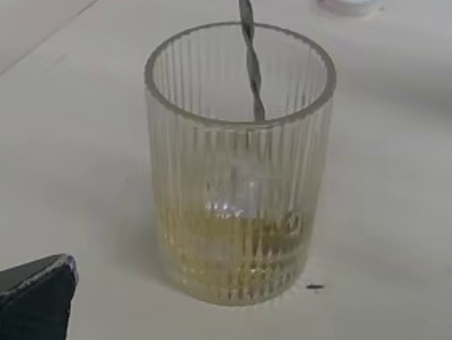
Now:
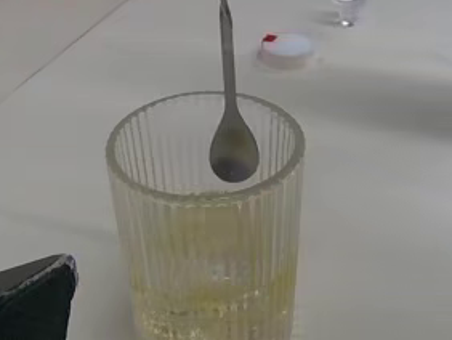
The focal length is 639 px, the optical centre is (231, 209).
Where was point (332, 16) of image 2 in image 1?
out of view
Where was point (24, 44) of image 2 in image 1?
out of view
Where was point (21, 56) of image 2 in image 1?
out of view
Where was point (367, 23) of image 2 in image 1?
out of view
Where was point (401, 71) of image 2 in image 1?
out of view
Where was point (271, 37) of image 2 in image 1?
out of view
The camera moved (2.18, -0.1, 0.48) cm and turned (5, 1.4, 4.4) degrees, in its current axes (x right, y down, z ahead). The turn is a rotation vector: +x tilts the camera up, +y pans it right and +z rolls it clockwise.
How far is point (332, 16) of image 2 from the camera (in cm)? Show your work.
Match in image 1: out of view, so can't triangulate
Depth ~ 52.1 cm
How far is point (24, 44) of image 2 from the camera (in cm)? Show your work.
Match in image 1: out of view, so can't triangulate
Depth ~ 50.2 cm
